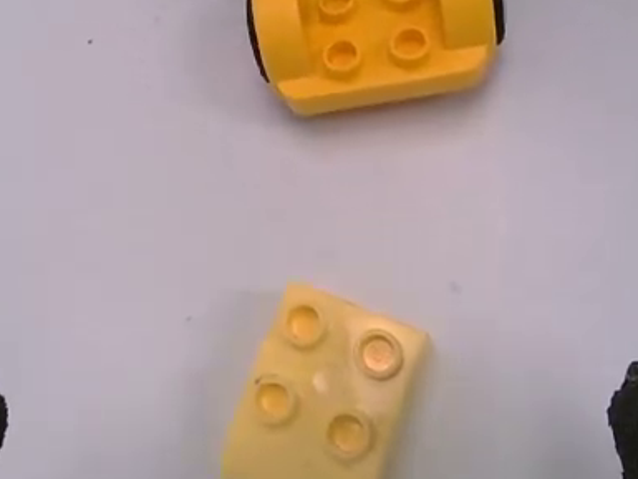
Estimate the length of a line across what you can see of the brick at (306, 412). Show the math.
Physical size: about 3.2 cm
Edge pixels: (244, 389), (394, 445)
Size in the image = sqrt((394 - 244)^2 + (445 - 389)^2) = 160 px
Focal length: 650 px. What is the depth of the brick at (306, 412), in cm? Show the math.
Distance from the camera = focal length * physical size / size in the image = 650 * 3.2 / 160 = 13.0 cm
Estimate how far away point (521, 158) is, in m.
0.159
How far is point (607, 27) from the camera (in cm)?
16.7
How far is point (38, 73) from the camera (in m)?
0.205
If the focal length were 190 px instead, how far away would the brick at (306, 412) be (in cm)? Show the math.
Distance from the camera = focal length * physical size / size in the image = 190 * 3.2 / 160 = 3.8 cm
